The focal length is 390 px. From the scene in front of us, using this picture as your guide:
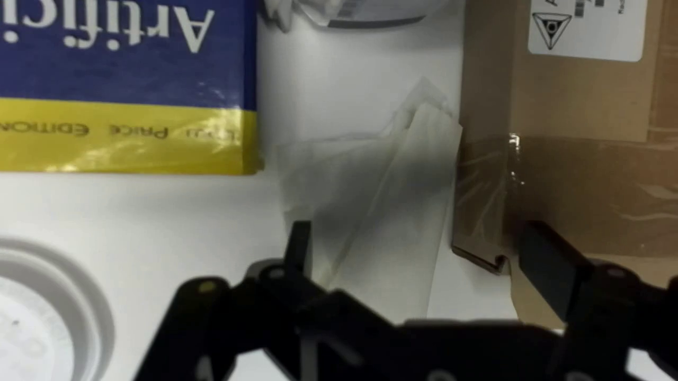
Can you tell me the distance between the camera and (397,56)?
0.635ft

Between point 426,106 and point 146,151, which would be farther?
point 426,106

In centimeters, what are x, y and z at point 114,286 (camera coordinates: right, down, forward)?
(-10.3, 4.3, 17.7)

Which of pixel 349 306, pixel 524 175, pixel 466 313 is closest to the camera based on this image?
pixel 349 306

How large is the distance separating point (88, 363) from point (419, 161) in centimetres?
17.6

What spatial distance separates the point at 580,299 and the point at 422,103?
0.124 m

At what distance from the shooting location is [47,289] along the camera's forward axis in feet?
0.528

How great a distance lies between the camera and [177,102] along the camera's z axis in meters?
0.135

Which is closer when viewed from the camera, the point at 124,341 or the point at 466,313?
the point at 124,341

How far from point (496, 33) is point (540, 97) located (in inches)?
1.43

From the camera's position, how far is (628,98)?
0.550ft

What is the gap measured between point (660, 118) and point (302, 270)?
0.169 meters

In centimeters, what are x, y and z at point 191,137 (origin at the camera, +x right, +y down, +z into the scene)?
(-5.3, -1.9, 13.6)

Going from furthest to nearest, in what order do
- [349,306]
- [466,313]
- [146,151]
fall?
[466,313] > [146,151] > [349,306]

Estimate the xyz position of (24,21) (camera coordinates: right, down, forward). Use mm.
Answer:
(-101, -54, 124)

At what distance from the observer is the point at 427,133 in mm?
198

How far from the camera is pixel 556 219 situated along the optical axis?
167 millimetres

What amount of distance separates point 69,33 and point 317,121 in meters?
0.100

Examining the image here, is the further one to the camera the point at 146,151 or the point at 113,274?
the point at 113,274

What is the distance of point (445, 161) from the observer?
20.1cm

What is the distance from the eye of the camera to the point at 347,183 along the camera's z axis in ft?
0.636

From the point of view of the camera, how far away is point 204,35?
13.6 centimetres

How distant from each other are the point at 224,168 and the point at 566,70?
0.145 metres
